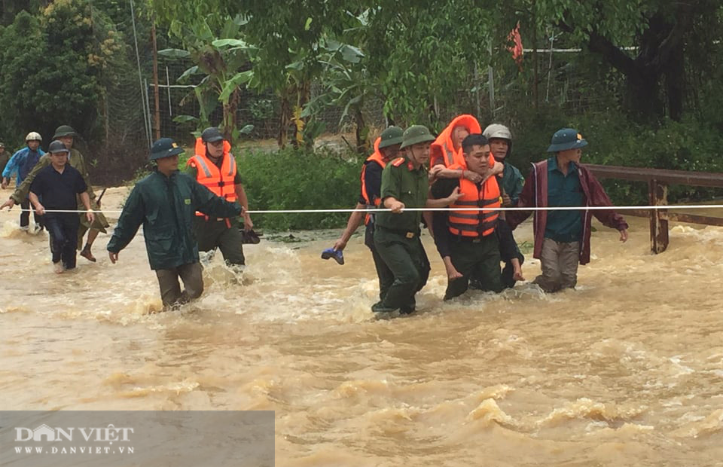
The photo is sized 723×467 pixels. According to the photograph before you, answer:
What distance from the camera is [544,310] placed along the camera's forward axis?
28.6ft

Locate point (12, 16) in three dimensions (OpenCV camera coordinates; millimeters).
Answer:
(-12194, -7564, 34094)

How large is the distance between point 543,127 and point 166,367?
11702mm

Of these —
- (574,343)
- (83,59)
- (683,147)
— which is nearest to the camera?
(574,343)

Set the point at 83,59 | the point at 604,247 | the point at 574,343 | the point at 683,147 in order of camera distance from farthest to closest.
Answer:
1. the point at 83,59
2. the point at 683,147
3. the point at 604,247
4. the point at 574,343

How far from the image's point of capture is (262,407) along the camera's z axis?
6.31m

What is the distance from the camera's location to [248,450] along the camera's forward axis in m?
5.51

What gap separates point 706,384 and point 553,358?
122 cm

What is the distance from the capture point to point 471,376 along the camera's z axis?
22.5 feet

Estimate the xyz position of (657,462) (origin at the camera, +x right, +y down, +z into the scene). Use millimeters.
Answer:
(1524, 1178, 5031)

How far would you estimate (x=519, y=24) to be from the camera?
595 inches

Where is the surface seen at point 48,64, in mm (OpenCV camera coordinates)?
(-9038, -4883, 28188)

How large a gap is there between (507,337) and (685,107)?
12203mm

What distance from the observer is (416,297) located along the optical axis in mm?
9531

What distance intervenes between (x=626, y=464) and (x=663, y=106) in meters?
14.2

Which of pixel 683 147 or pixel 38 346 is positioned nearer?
pixel 38 346

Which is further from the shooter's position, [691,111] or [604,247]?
[691,111]

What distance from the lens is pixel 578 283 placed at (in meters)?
10.0

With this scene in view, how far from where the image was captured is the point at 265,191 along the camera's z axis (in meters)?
16.2

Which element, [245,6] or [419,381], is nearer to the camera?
[419,381]

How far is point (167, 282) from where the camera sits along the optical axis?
9125mm

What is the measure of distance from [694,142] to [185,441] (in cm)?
1243

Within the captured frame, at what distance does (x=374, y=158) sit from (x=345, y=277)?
118 inches
